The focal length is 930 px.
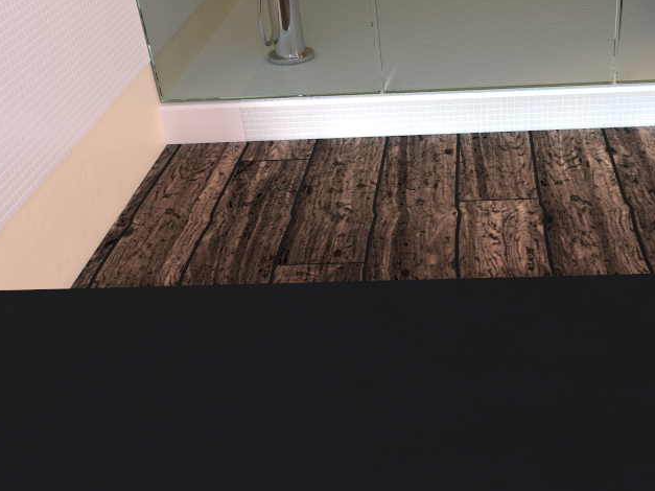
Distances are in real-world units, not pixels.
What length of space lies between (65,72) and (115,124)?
306 millimetres

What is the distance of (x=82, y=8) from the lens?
90.9 inches

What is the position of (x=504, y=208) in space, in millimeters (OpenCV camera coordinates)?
(445, -94, 2308)

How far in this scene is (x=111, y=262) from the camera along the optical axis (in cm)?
228

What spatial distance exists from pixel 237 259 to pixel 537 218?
0.73m

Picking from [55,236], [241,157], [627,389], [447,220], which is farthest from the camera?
[241,157]

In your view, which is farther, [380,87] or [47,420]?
[380,87]

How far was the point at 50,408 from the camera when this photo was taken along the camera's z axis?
52 centimetres

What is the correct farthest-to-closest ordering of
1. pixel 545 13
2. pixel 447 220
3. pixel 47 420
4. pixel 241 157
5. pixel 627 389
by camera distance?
1. pixel 241 157
2. pixel 545 13
3. pixel 447 220
4. pixel 47 420
5. pixel 627 389

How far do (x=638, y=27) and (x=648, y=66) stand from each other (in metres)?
0.12

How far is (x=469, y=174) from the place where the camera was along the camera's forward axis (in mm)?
2494

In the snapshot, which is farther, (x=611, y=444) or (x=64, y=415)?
(x=64, y=415)

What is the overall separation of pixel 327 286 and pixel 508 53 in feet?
7.09

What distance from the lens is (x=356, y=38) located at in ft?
8.69

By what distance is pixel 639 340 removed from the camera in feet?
1.68

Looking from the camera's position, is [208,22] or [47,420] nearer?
[47,420]

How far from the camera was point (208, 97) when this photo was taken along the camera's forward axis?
2814mm

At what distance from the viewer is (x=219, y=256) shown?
2.25 m

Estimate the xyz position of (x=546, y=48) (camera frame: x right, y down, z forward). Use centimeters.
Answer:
(63, -56, 259)

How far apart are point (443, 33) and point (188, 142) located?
0.85 metres

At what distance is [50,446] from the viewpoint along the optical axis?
0.50 metres

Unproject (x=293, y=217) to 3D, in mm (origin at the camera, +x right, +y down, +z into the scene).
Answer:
(-87, -71, 2382)

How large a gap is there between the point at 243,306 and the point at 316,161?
2.10 metres
